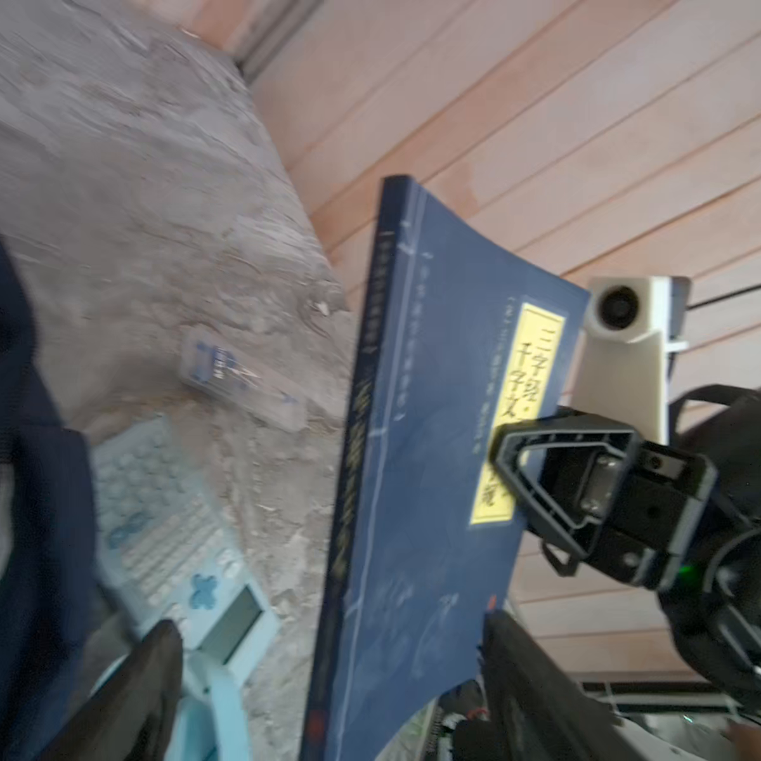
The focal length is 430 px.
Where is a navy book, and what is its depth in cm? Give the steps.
Pixel: (468, 321)
Edge pixels: (404, 721), (486, 239)
Apparent span = √((486 - 404)² + (721 - 239)²) = 489 px
Real span ≈ 17.9 cm
Distance = focal length · real span / apparent span = 430 · 17.9 / 489 = 15.7 cm
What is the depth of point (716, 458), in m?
0.240
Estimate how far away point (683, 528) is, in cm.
19.7
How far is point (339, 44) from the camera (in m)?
0.557
